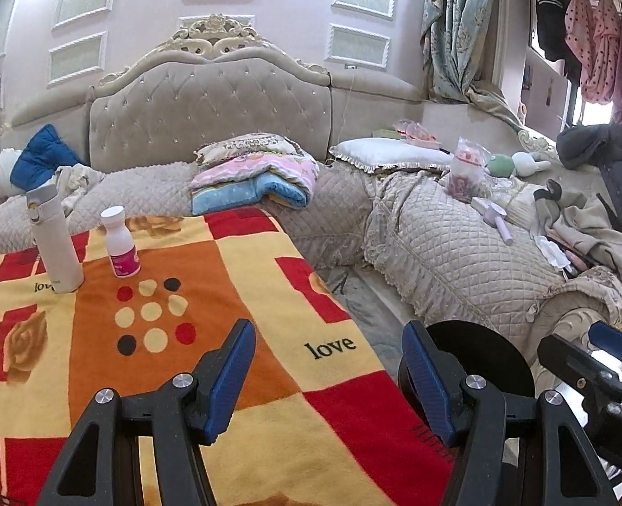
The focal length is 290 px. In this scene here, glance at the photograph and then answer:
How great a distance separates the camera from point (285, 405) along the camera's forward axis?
9.35 inches

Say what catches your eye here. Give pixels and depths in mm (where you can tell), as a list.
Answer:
- white flask (54, 242)
- soft blanket (249, 279): 408 mm

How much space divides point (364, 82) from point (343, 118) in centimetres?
31.6

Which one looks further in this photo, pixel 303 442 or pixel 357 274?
pixel 357 274

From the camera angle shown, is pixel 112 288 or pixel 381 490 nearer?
pixel 381 490

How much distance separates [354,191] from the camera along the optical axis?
48.83 inches

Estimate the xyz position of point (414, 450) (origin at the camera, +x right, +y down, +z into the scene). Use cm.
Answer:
(9.1, 17.9, 20.0)

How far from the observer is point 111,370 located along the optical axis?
24.6 cm

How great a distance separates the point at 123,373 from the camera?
0.247 meters

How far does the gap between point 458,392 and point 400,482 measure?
0.596 ft

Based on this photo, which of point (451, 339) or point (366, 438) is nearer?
point (366, 438)

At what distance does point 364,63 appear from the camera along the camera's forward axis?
5.555ft

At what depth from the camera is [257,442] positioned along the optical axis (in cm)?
20.4

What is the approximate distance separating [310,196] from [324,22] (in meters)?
1.393

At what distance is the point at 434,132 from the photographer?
170.9 cm

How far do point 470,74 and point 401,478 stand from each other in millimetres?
1921

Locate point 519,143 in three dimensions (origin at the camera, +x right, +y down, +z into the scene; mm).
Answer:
(1146, -620, 1185)

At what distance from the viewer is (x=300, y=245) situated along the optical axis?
121.1 centimetres
